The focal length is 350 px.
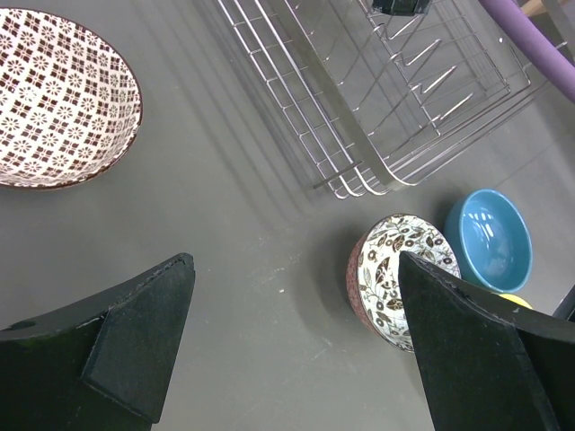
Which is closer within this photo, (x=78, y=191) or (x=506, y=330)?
(x=506, y=330)

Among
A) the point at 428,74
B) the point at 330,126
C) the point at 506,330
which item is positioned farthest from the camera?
the point at 428,74

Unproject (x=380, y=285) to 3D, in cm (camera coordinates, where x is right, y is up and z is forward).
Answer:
(8.6, -6.8, 34.3)

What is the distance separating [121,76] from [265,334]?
0.221 m

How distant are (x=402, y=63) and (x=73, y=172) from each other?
39.7 cm

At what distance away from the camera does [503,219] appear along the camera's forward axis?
16.43 inches

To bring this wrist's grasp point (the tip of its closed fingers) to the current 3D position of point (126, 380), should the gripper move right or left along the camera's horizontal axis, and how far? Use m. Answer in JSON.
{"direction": "left", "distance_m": 0.045}

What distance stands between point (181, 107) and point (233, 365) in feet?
0.727

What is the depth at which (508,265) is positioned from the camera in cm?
40.8

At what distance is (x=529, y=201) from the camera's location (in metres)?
0.499

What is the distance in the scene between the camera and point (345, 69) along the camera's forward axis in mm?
403

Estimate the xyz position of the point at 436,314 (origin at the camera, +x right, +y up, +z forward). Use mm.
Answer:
(44, -30, 108)

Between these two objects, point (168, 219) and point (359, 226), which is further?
point (359, 226)

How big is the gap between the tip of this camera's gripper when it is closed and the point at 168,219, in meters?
0.165

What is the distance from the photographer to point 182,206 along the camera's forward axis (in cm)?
28.7

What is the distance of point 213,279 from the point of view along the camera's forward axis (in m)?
0.284

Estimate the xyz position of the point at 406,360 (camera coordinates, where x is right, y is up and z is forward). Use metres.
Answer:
(0.113, -0.143, 0.344)

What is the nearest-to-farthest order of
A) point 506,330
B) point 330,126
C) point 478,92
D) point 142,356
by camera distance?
point 506,330 → point 142,356 → point 330,126 → point 478,92

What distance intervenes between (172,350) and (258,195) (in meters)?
0.206

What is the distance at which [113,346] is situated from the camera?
0.280ft

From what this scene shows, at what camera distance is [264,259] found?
306 mm

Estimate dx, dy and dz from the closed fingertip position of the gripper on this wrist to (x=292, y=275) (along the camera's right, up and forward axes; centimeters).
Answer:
(-0.1, -3.4, 16.5)

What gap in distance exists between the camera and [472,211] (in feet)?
1.367

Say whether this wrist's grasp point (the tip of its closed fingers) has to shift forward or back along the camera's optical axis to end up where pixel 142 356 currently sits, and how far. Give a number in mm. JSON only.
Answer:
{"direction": "back", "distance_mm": 49}

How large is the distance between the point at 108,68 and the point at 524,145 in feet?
1.842

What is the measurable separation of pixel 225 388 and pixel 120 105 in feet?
0.730
